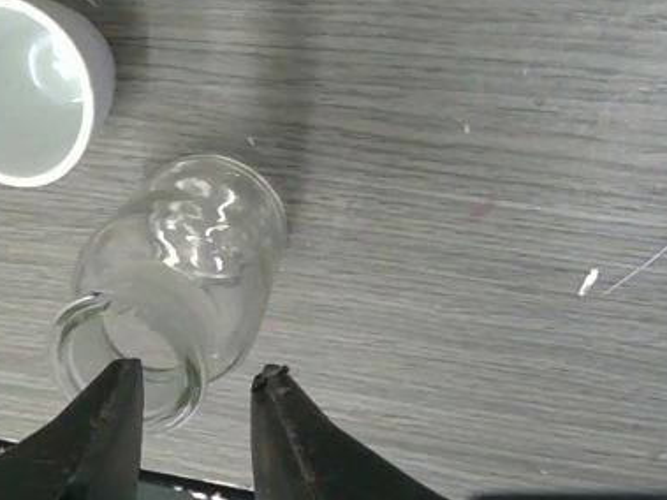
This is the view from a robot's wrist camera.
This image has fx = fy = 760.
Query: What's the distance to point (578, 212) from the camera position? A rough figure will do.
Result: About 21 cm.
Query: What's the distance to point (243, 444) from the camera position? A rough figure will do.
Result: About 25 cm.
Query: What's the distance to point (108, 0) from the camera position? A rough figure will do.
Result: About 20 cm.
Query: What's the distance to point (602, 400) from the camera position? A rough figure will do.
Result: About 23 cm.
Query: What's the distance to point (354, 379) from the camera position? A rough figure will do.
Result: About 24 cm.
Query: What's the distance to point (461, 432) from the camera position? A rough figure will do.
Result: About 24 cm.
